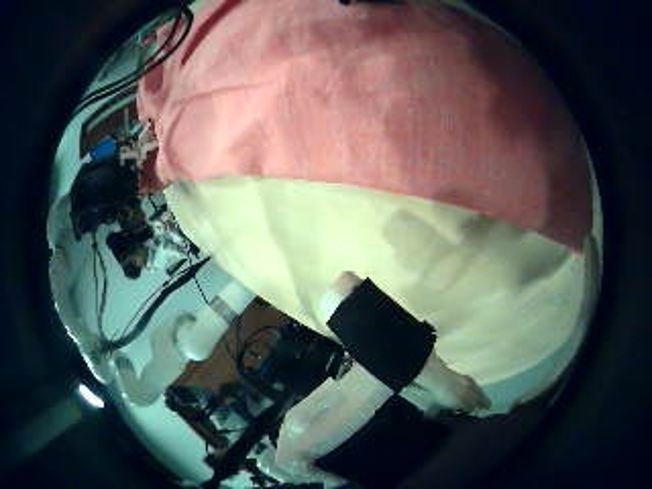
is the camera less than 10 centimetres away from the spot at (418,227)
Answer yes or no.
Yes
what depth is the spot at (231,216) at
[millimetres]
187 millimetres
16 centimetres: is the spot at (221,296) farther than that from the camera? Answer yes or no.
Yes
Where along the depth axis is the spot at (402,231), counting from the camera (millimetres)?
86 millimetres
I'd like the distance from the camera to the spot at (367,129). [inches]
2.4 inches
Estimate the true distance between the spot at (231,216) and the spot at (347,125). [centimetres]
18.3 centimetres
